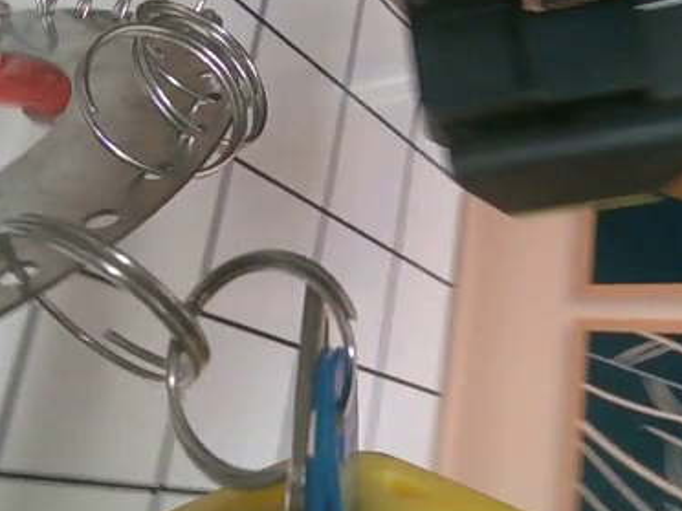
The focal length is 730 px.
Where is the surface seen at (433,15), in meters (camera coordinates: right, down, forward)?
(0.018, -0.046, 0.139)

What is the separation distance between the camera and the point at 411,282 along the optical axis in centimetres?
62.1

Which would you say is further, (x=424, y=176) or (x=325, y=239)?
(x=424, y=176)

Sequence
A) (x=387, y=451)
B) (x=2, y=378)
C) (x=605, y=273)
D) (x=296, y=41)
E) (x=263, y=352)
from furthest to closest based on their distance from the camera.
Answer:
(x=605, y=273) → (x=387, y=451) → (x=296, y=41) → (x=263, y=352) → (x=2, y=378)

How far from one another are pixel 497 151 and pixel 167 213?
291 millimetres

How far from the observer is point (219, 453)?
17.09 inches

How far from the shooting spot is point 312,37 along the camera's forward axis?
52.2 centimetres

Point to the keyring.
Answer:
[187, 328]

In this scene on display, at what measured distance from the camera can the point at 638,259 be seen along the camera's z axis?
2.074ft

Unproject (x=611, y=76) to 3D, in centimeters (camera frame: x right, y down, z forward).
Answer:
(5.0, -3.4, 13.5)

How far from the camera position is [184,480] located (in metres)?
0.411

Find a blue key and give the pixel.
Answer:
[332,425]

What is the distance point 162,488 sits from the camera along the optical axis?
399mm

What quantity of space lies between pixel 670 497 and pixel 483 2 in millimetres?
536

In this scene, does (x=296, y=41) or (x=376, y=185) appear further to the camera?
(x=376, y=185)

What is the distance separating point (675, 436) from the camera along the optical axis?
0.574 metres

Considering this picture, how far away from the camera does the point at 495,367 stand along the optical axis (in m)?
0.675

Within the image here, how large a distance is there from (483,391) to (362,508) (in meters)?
0.620

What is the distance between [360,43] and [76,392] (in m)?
0.351
